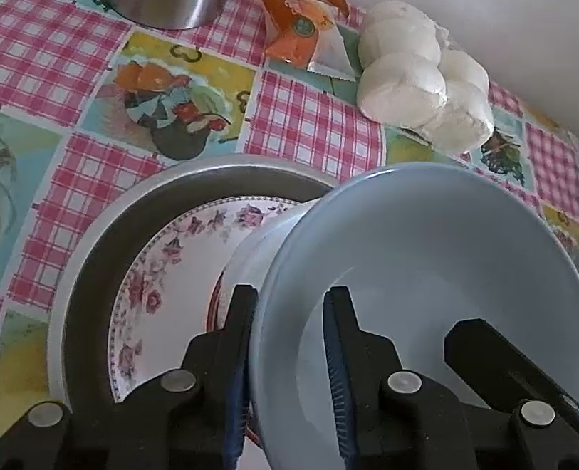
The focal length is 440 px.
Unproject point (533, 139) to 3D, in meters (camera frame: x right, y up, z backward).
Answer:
(0.340, 0.124, -0.531)

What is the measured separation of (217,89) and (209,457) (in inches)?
12.34

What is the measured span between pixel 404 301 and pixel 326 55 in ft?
0.927

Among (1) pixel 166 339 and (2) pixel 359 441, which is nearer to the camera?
(2) pixel 359 441

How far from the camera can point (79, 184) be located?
263mm

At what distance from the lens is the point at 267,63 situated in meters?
0.373

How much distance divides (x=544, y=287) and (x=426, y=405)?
83 mm

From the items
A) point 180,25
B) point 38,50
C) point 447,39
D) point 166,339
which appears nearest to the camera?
point 166,339

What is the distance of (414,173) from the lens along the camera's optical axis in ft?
0.407

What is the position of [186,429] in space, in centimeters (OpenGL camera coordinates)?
(-1.9, -3.7, -7.6)

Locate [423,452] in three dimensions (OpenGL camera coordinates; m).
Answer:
(0.022, -0.037, -0.065)

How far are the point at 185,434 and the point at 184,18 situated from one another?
35.5 centimetres

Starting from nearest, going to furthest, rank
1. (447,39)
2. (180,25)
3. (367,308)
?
(367,308) → (180,25) → (447,39)

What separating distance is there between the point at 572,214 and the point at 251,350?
57.7 centimetres

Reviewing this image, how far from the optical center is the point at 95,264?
0.195 metres

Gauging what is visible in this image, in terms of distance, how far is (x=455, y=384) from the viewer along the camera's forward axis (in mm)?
149

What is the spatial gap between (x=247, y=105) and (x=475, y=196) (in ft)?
0.827

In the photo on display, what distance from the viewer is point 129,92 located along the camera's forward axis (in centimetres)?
30.1

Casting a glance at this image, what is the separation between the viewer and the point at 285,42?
348mm

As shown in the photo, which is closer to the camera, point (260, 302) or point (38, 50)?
point (260, 302)

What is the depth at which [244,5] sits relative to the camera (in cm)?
39.6

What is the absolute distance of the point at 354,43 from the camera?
43.1 cm

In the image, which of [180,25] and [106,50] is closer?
[106,50]
